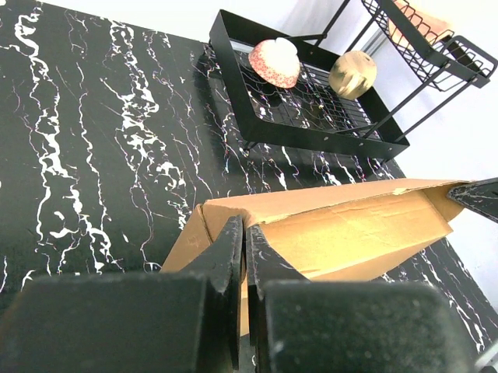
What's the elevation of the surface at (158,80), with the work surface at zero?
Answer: Around 0 millimeters
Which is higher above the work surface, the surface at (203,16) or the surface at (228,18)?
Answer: The surface at (228,18)
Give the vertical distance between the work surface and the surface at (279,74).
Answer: Around 47 millimeters
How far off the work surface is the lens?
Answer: Around 327 millimeters
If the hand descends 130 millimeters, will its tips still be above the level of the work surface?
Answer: Yes
